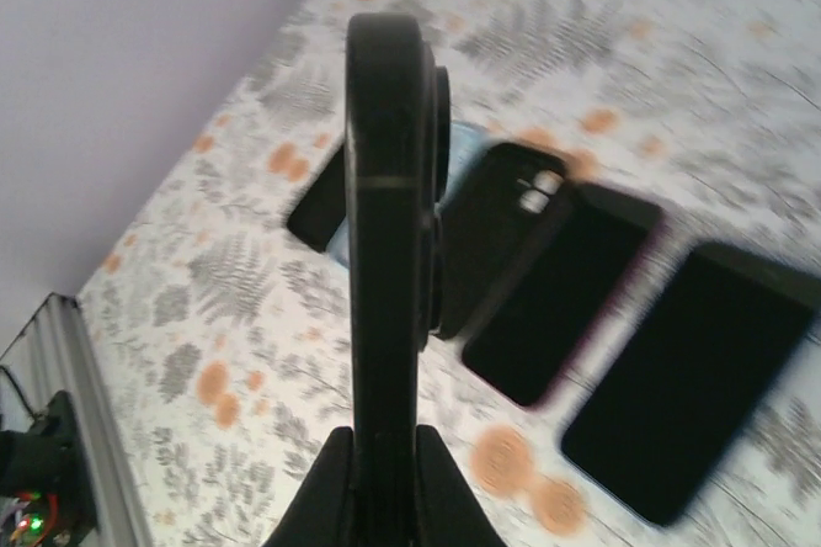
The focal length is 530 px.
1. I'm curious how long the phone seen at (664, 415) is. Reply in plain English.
I make the phone seen at (664, 415) about 5.7 inches.
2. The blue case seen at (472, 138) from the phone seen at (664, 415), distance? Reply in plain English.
It comes to 10.0 inches.
